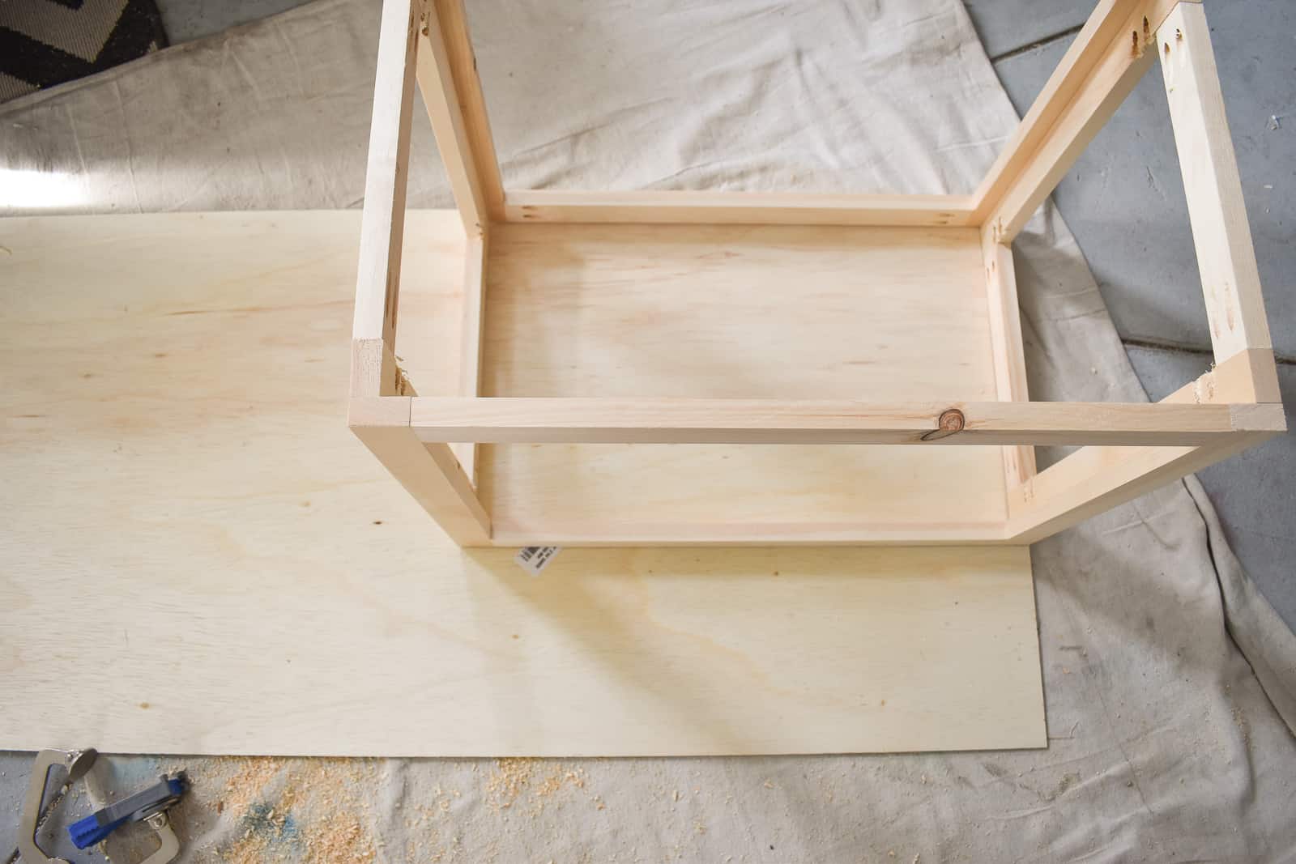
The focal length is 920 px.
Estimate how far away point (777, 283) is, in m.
0.979
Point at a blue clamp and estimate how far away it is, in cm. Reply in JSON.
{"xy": [127, 811], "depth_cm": 87.9}
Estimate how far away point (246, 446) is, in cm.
94.8
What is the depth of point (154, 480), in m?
0.939
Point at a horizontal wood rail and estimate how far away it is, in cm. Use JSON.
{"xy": [826, 423], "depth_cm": 64.4}
